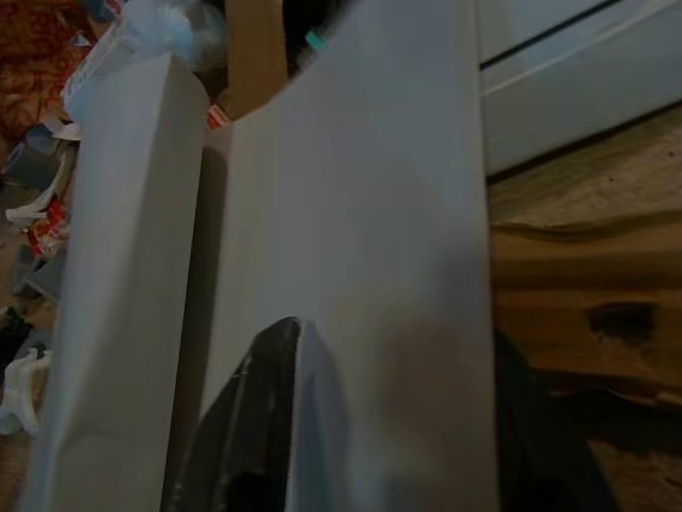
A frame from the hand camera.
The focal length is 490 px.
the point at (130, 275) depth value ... 5 inches.
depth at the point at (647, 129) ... 6 inches.
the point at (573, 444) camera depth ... 3 inches.
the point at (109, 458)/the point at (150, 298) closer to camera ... The point at (109, 458).
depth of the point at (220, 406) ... 3 inches.
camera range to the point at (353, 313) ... 4 inches.
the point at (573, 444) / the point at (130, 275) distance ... 4 inches.
